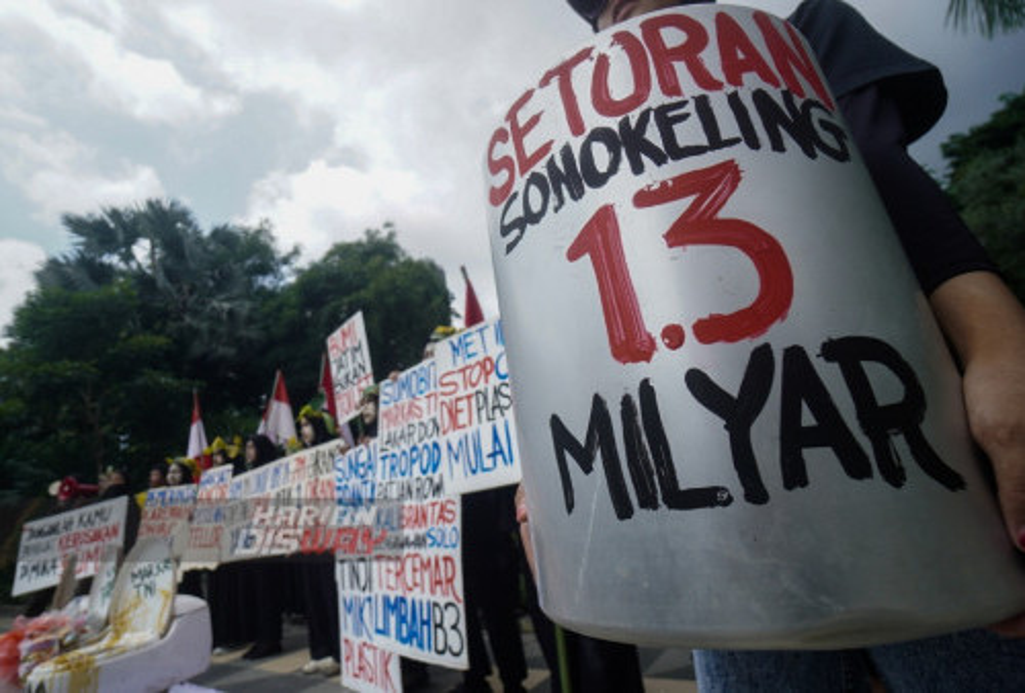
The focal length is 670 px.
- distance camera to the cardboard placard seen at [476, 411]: 105.6 inches
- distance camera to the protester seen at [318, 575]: 149.7 inches
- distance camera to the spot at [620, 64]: 38.7 inches
